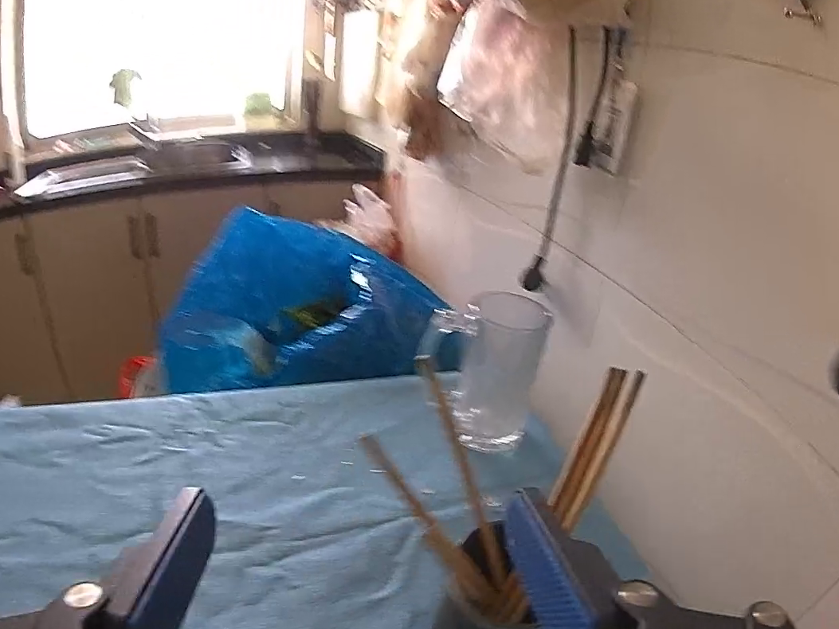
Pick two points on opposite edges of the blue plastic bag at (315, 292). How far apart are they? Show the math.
Actual span ≈ 39.6 cm
Endpoints: (176, 303), (423, 284)
Span in pixels = √((423 - 176)² + (303 - 284)²) = 248 px
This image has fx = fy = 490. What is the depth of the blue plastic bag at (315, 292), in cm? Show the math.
Distance = focal length × actual span / span in pixels = 490 × 39.6 / 248 = 78.2 cm
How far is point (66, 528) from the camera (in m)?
0.366
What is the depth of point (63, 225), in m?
1.185
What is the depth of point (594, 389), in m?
0.598
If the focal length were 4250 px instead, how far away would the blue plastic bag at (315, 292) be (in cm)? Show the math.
Distance = focal length × actual span / span in pixels = 4250 × 39.6 / 248 = 678.6 cm
